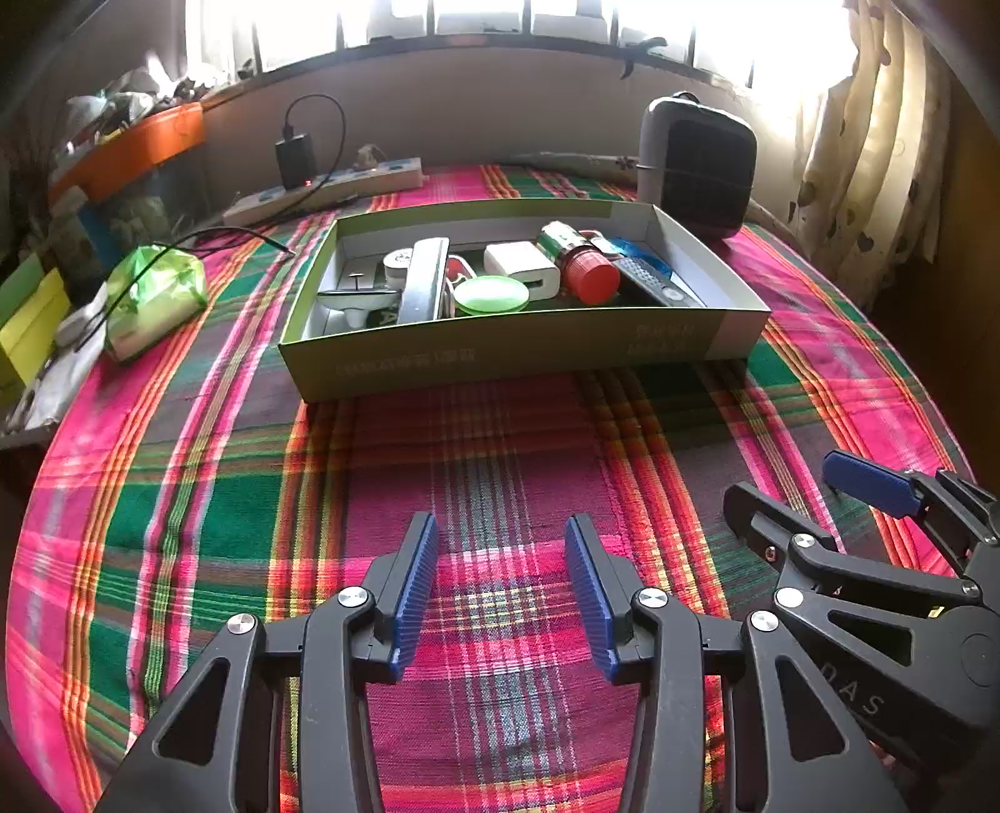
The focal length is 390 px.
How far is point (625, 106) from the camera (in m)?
0.42
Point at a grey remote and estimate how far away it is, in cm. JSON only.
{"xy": [654, 285], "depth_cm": 18.7}
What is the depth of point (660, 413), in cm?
16.1
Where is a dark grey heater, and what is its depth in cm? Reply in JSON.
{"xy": [700, 169], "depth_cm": 24.7}
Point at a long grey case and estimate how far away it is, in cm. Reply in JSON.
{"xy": [425, 279], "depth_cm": 18.2}
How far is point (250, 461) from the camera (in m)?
0.14
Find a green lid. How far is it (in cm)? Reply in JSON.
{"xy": [491, 294], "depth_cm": 15.9}
